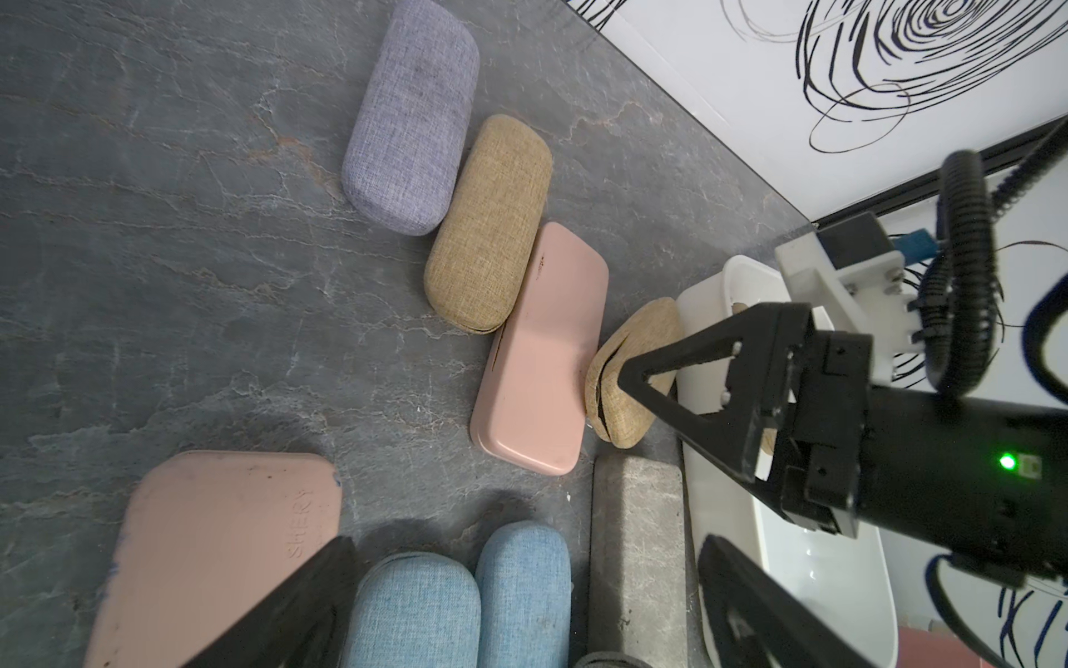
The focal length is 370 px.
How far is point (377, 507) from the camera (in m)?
0.197
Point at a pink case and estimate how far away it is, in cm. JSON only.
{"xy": [528, 418], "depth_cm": 22.5}
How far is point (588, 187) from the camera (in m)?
0.356
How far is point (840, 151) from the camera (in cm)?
61.4
